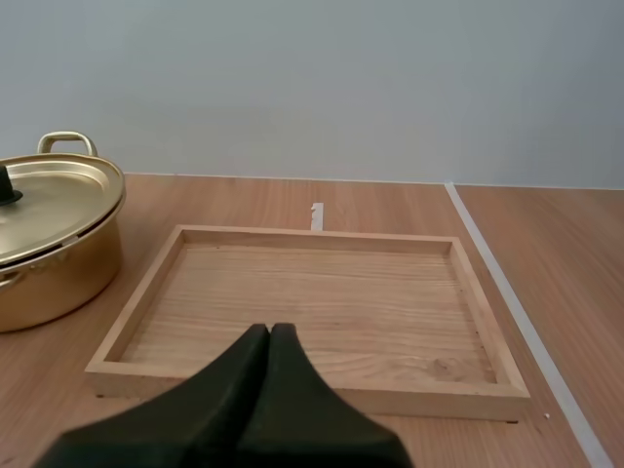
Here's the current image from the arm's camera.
Q: Need depth of the pot at pixel column 49, row 244 from the camera.
A: Roughly 24.0 cm.
Q: Looking at this photo, what's the depth of the surface at column 579, row 70?
A: About 38.9 cm.
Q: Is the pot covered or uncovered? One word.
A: Covered
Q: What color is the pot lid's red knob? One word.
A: Black
Q: Straight-line distance, the pot at pixel column 49, row 244 to the surface at column 110, row 360?
A: Just about 8.4 cm.
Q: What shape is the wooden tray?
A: The wooden tray is rectangular.
